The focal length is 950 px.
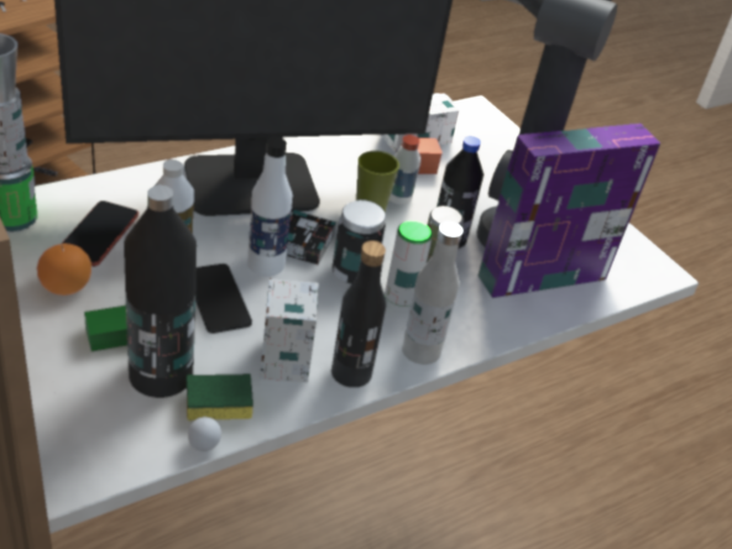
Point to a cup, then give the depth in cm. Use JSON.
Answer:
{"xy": [376, 177], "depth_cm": 155.5}

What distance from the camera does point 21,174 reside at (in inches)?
56.55

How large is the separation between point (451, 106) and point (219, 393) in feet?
2.68

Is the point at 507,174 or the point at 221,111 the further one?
the point at 221,111

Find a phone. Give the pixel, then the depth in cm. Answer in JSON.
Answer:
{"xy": [220, 299], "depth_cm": 143.3}

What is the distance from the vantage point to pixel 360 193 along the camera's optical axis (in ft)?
5.23

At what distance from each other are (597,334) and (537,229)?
1.45 m

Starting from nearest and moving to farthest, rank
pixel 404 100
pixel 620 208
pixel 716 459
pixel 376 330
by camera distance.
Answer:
pixel 376 330 → pixel 620 208 → pixel 404 100 → pixel 716 459

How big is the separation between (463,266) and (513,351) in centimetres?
19.7

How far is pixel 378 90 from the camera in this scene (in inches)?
63.24

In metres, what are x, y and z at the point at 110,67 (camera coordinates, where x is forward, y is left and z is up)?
(1.454, 0.390, 0.316)

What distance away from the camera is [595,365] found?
2726mm

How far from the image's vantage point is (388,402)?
1355 millimetres

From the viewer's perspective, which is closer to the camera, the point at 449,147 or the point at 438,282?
the point at 438,282

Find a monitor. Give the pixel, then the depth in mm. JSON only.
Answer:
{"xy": [247, 63], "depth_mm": 1509}

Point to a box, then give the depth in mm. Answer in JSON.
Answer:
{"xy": [289, 330], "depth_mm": 1274}

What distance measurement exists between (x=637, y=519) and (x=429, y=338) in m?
1.24

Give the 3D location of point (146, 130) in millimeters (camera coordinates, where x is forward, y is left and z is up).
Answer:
(1543, 356, 233)

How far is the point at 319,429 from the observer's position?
1.31m

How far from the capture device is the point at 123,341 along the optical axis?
4.398ft

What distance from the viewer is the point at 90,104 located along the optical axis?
4.879 feet
